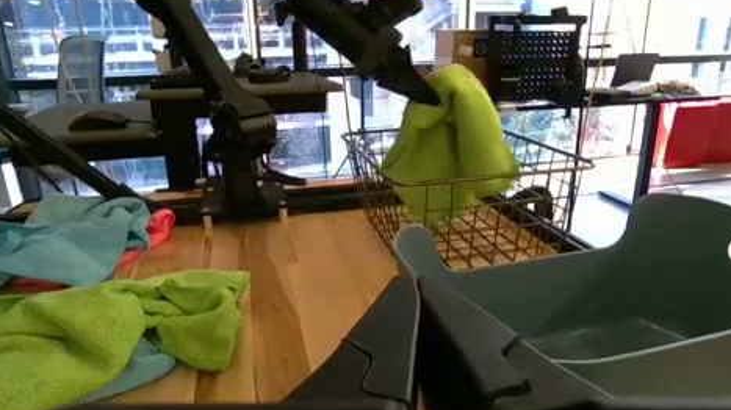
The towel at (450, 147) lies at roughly 61.4 cm from the camera.
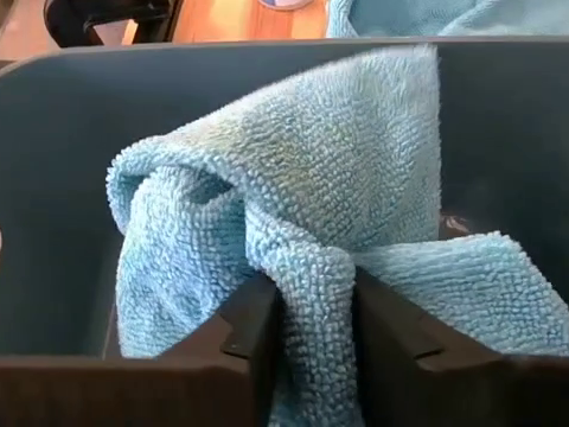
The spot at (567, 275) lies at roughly 18.0 cm from the camera.
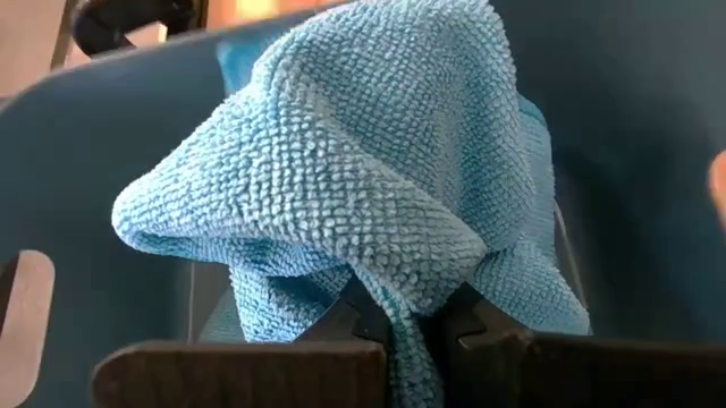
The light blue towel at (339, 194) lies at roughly 7.6 cm from the camera.
